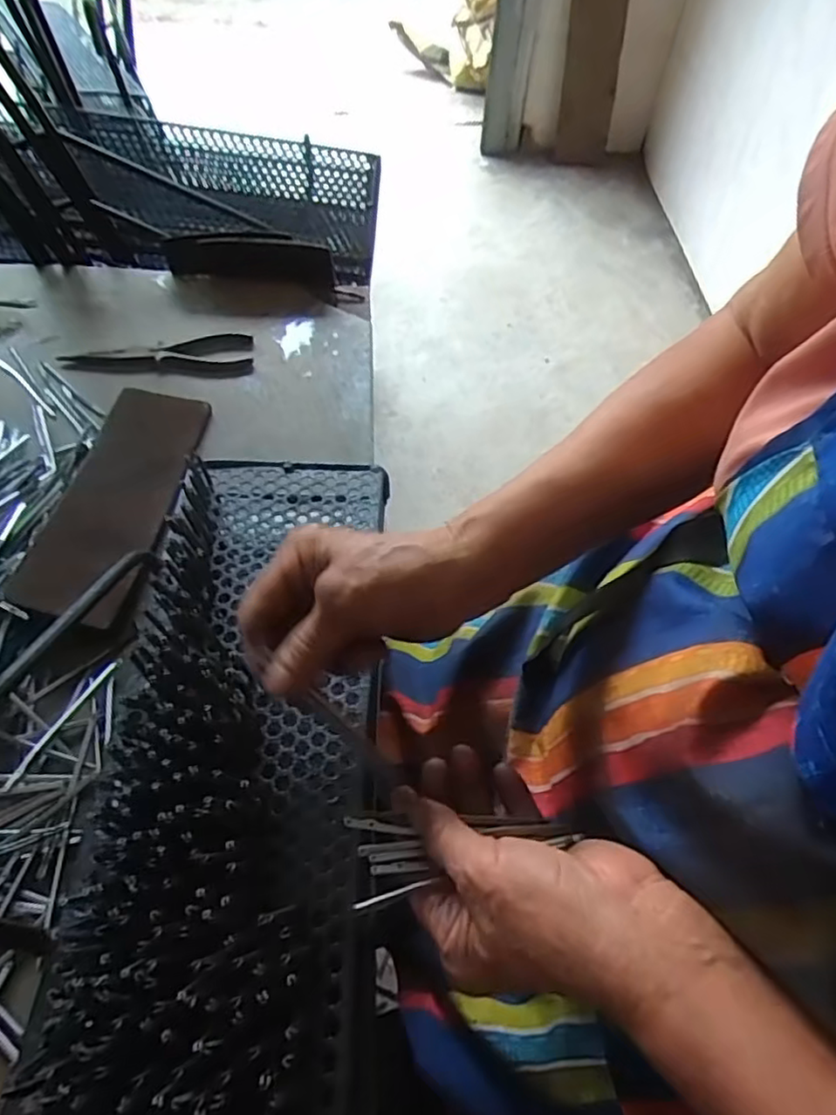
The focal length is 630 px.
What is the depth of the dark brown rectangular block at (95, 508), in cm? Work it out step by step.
Edges: (183, 398), (51, 616)
Real span ≈ 21.6 cm
Span in pixels = √((183 - 51)² + (616 - 398)²) = 255 px
Depth = focal length · real span / span in pixels = 630 · 21.6 / 255 = 53.4 cm
